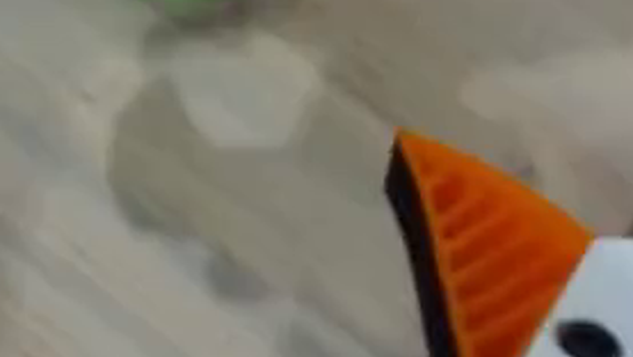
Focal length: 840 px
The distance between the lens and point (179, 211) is 39.7 centimetres.
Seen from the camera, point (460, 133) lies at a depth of 39.8 centimetres.
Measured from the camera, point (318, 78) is 38.8 centimetres away.
